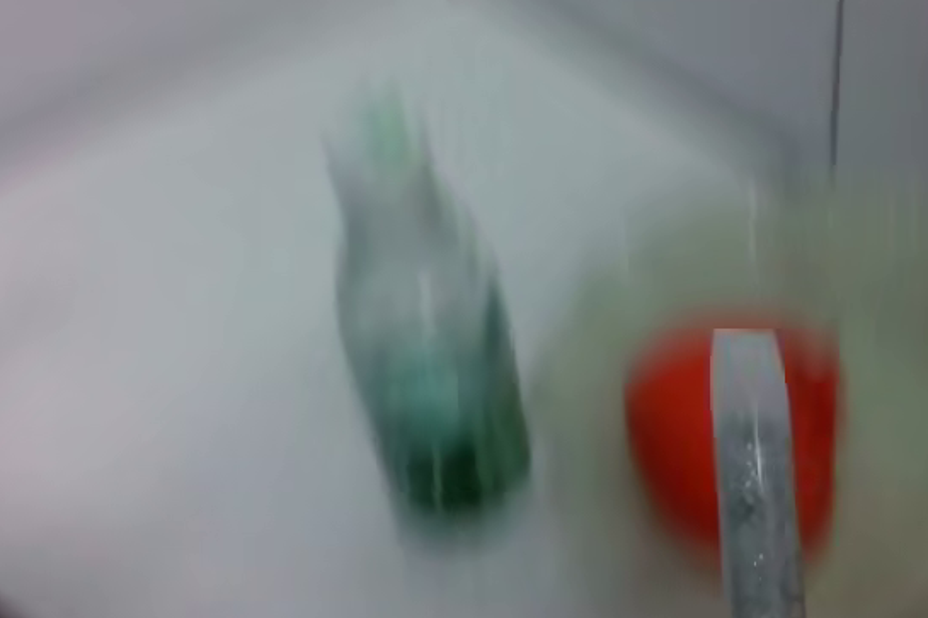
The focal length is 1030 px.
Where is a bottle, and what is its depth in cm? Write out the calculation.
Position in the image: (423, 324)
Edges: (341, 327), (497, 290)
Size in the image = sqrt((497 - 341)^2 + (327 - 290)^2) = 160 px
Actual size: about 5.5 cm
Distance = focal length * actual size / size in the image = 1030 * 5.5 / 160 = 35.4 cm
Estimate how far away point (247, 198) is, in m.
0.61
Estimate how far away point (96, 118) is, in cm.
70.6
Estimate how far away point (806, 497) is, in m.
0.37
